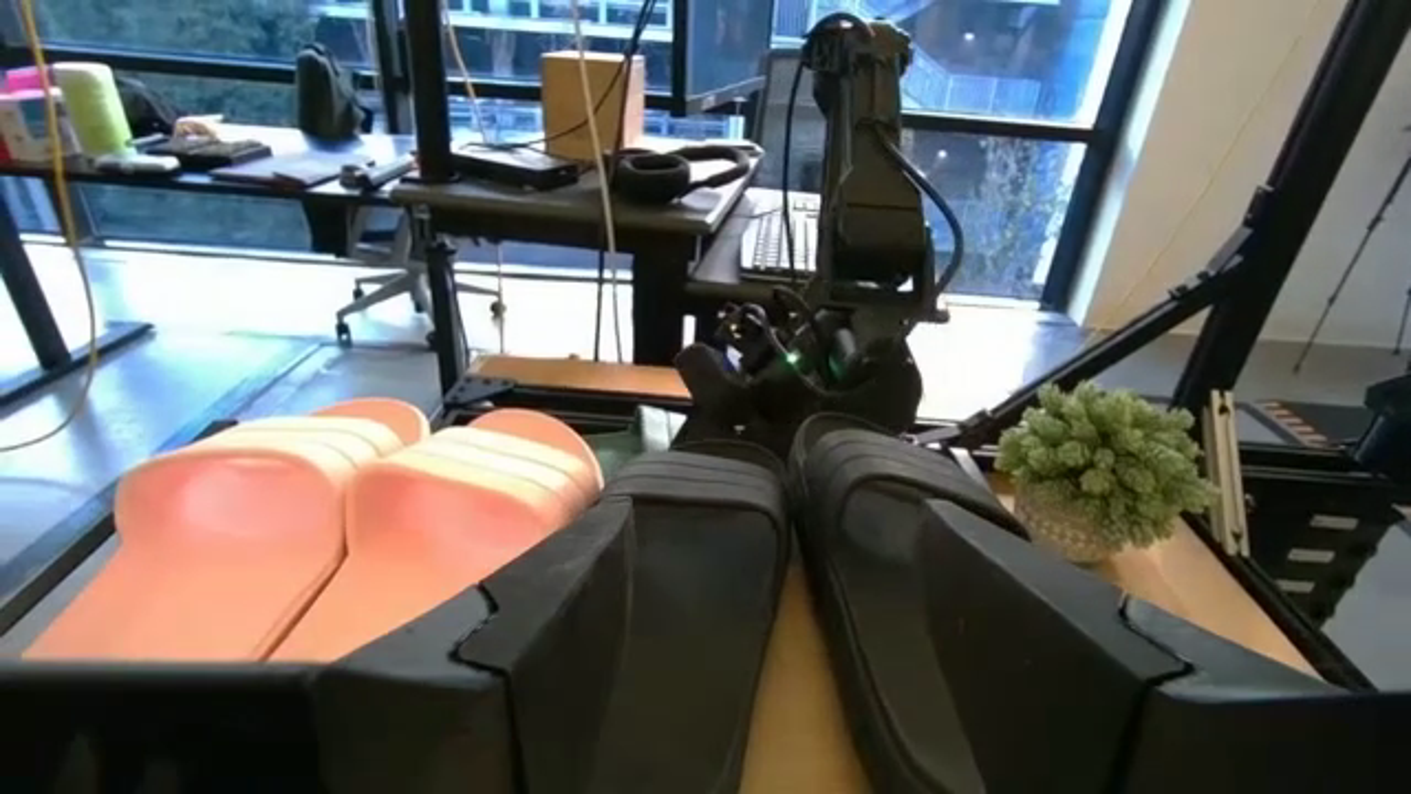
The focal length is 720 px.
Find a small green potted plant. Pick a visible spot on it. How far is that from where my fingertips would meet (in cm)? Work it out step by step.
Where the fingertips would meet: pixel (778, 529), depth ≈ 11.0 cm
Small green potted plant: pixel (1096, 459), depth ≈ 55.0 cm
Ahead = object depth − fingertip depth = 55.0 − 11.0 = 44.0 cm
Right of the fingertips ≈ 28.8 cm
Down from the fingertips ≈ 2.4 cm
Total distance = √(ahead² + right² + down²) = √(44.0² + 28.8² + 2.4²) = 52.6 cm
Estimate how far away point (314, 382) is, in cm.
252.4
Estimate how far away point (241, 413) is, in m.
2.324
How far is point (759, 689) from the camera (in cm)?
29.1
